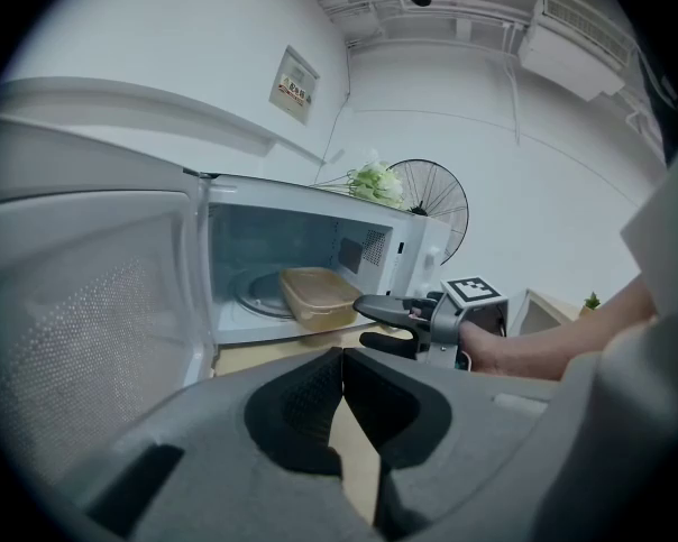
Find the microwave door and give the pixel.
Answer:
[84, 320]

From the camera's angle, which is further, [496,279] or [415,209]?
[496,279]

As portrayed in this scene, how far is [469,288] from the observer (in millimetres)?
176

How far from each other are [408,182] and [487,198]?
2.846 feet

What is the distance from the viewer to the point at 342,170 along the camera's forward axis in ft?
5.243

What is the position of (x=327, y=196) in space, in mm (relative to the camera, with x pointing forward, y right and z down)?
(214, -16, -99)

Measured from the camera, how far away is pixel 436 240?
1.009 feet

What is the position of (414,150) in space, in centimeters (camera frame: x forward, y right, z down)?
(128.7, 69.6, -110.4)

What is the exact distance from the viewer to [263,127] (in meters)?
0.846

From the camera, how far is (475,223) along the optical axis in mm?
1236

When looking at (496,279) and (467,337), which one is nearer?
(467,337)

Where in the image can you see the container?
(315, 295)

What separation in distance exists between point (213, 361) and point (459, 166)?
6.217 feet

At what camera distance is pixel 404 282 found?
1.096 ft

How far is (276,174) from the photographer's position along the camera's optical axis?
1.169m

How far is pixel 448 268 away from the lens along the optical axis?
1437 mm

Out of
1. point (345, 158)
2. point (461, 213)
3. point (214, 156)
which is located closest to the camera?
point (214, 156)

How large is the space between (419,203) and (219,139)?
136.1cm

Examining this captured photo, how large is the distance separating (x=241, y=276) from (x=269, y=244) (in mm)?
125
